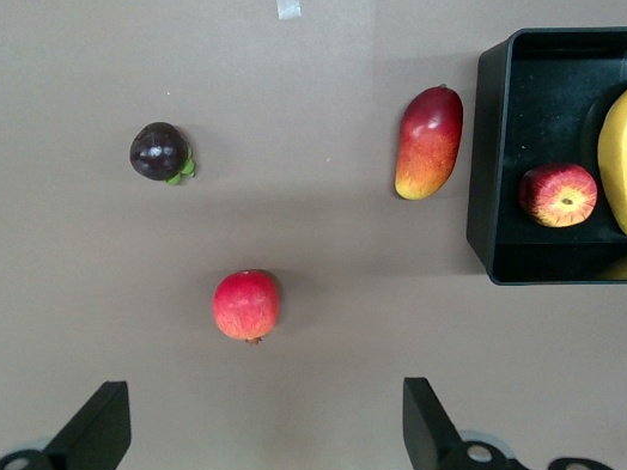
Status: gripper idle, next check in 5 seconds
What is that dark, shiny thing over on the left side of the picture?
It looks like a dark purple mangosteen or small eggplant with green leafy bits.

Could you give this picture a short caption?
Colourful fruit awaiting a robot gripper

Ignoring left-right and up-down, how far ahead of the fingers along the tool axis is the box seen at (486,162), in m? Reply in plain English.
The box seen at (486,162) is 0.312 meters ahead.

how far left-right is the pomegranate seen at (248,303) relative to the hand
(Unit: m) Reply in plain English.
Best guess: 0.045 meters left.

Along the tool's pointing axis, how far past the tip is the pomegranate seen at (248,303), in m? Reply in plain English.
The pomegranate seen at (248,303) is 0.339 meters ahead.

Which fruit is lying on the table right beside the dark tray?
The red and yellow mango is next to the tray.

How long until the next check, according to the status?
5 seconds

